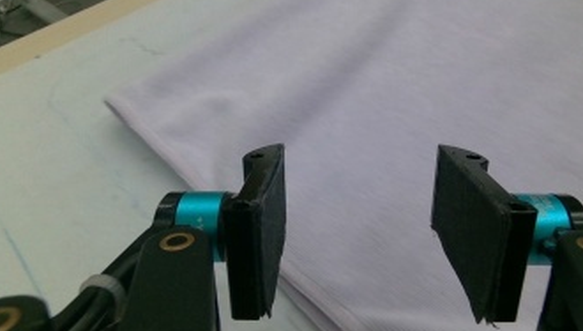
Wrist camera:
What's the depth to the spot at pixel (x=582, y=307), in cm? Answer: approx. 5.5 centimeters
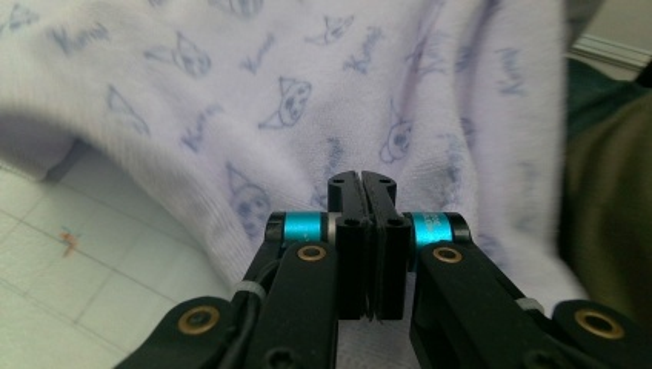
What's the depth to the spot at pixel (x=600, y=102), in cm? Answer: approx. 28.0 centimeters
